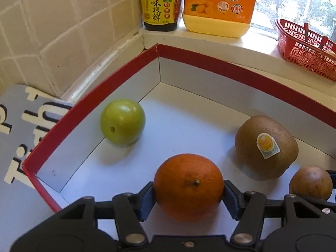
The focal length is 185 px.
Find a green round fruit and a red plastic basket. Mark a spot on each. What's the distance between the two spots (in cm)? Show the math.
Green round fruit: pixel (122, 122), depth ≈ 17.4 cm
Red plastic basket: pixel (314, 54), depth ≈ 26.7 cm
Difference across the image ≈ 34.3 cm
Depth difference = 26.7 − 17.4 = 9.3 cm
Straight-line distance = √(difference across the image² + depth difference²) = √(34.3² + 9.3²) = 35.5 cm
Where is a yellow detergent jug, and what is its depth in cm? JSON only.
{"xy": [220, 2], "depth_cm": 27.3}
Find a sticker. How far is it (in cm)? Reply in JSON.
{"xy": [265, 148], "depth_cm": 15.4}
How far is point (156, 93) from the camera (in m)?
0.254
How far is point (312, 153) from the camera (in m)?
0.205
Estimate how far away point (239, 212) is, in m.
0.100
